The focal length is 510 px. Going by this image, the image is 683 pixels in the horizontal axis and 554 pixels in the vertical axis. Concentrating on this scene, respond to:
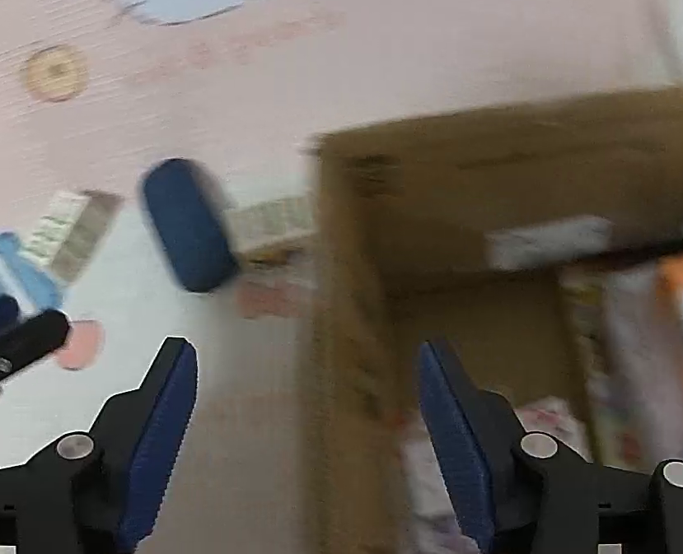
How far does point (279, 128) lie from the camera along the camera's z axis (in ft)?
1.624

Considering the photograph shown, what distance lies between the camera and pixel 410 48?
464 mm

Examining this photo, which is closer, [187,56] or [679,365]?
[679,365]

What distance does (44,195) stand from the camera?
50.6cm

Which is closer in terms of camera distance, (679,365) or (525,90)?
(679,365)

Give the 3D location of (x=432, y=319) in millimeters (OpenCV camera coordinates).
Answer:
(72, 35, 401)

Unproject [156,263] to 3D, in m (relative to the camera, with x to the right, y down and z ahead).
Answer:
(-0.179, -0.011, 0.472)

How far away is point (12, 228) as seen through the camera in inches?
21.04

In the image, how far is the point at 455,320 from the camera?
1.307 ft

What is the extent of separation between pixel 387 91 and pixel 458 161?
0.782 ft

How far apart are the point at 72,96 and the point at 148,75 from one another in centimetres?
8.3

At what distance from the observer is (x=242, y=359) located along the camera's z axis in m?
0.409

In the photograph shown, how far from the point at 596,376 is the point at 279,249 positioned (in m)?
0.277

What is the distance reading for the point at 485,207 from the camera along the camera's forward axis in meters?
0.314

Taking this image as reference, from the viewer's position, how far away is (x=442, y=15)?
0.444 m

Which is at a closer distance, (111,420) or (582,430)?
(111,420)

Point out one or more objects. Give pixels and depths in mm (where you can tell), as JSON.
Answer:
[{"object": "cloth", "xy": [218, 54], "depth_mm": 444}, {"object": "cardboard box", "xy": [358, 318]}, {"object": "dark blue case", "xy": [189, 227], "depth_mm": 463}]

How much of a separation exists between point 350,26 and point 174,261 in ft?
0.927
